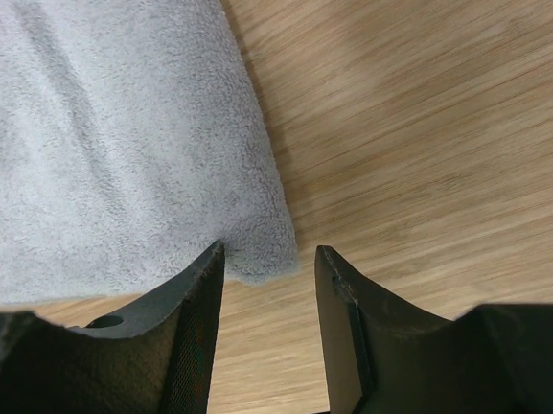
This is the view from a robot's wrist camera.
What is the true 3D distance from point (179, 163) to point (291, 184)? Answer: About 1.8 inches.
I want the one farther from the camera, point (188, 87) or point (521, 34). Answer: Point (188, 87).
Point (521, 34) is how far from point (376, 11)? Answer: About 1.8 inches.
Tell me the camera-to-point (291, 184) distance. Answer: About 6.1 inches.
